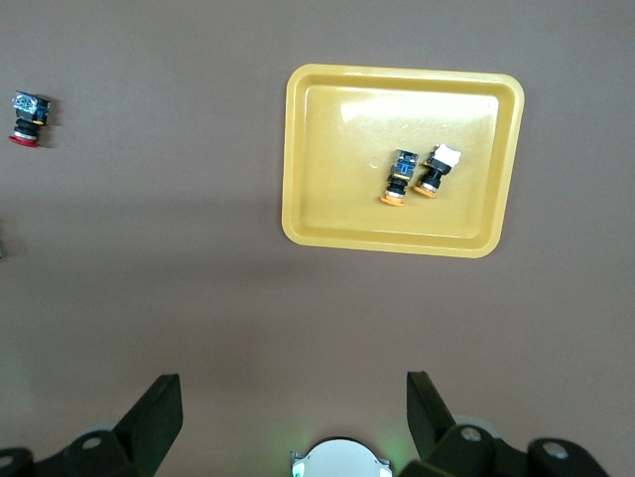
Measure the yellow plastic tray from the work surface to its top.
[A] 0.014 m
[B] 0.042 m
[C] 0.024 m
[C]
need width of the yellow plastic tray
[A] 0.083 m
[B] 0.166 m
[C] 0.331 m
[C]
